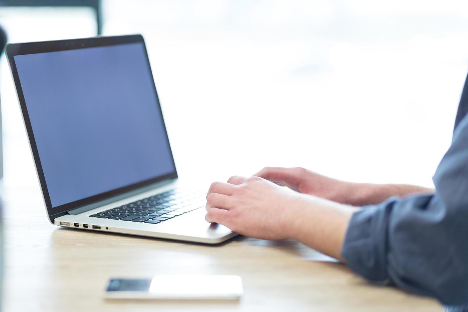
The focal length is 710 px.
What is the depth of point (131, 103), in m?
1.05
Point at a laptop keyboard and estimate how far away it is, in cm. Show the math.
Pixel: (156, 207)
Endpoints: (89, 216), (205, 199)
Size in the image = √((205 − 89)² + (216 − 199)²) = 117 px
Real size ≈ 15.1 cm
Depth = focal length × real size / size in the image = 710 × 15.1 / 117 = 91.6 cm
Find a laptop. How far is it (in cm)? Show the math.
Pixel: (103, 139)
Endpoints: (39, 42), (169, 238)
Size in the image = √((169 − 39)² + (238 − 42)²) = 235 px
Real size ≈ 31.3 cm
Depth = focal length × real size / size in the image = 710 × 31.3 / 235 = 94.6 cm
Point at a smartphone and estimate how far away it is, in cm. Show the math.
Pixel: (177, 287)
Endpoints: (105, 289), (241, 286)
Size in the image = √((241 − 105)² + (289 − 286)²) = 136 px
Real size ≈ 13.4 cm
Depth = focal length × real size / size in the image = 710 × 13.4 / 136 = 70.0 cm
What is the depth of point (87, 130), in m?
0.96
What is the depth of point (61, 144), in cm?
91.4
